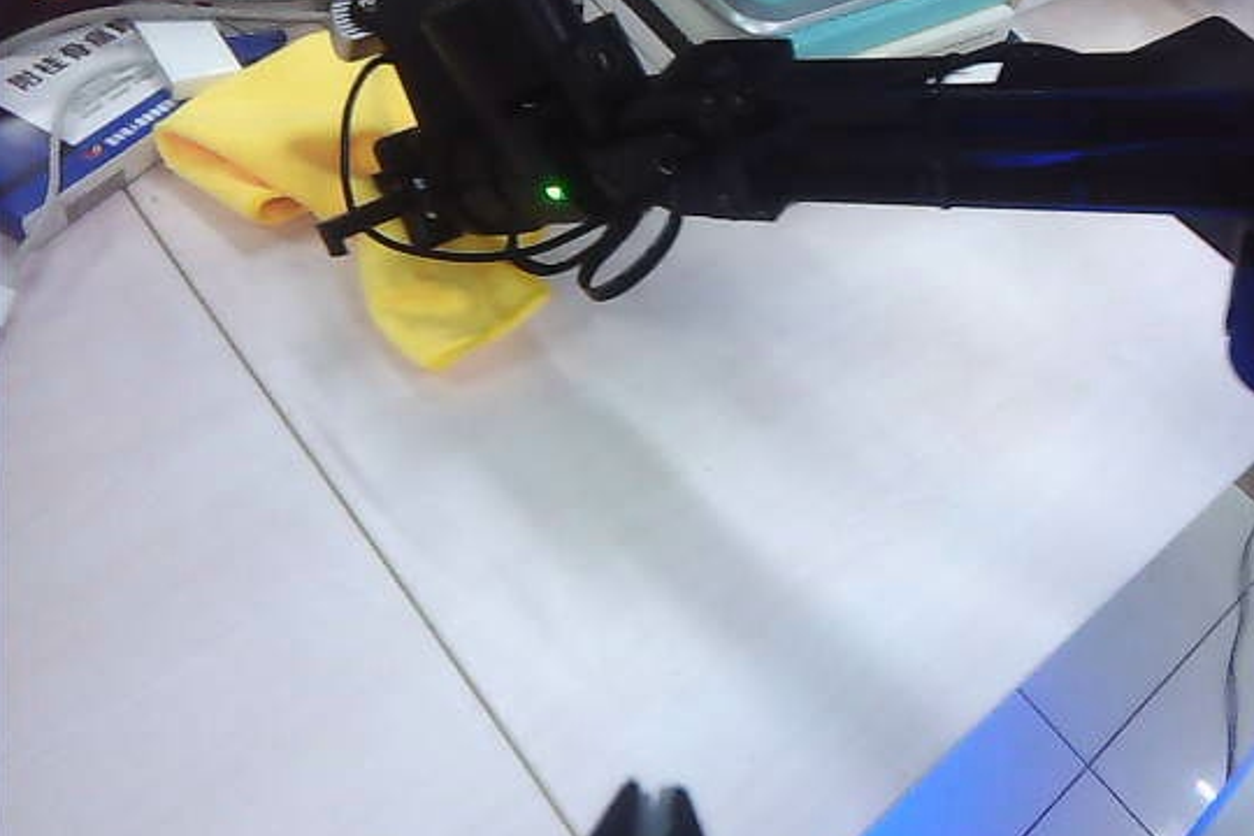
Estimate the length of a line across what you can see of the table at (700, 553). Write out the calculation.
True size ≈ 57.1 cm
Edges: (10, 553), (1155, 553)
Size in the image = 1155 - 10 = 1145 px
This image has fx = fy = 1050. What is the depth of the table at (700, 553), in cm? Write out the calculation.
Distance from the camera = focal length · true size / size in the image = 1050 · 57.1 / 1145 = 52.4 cm
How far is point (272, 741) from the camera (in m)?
0.431
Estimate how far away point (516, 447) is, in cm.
54.4
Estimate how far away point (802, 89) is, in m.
0.416
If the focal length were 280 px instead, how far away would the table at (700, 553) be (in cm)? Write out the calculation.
Distance from the camera = focal length · true size / size in the image = 280 · 57.1 / 1145 = 14.0 cm
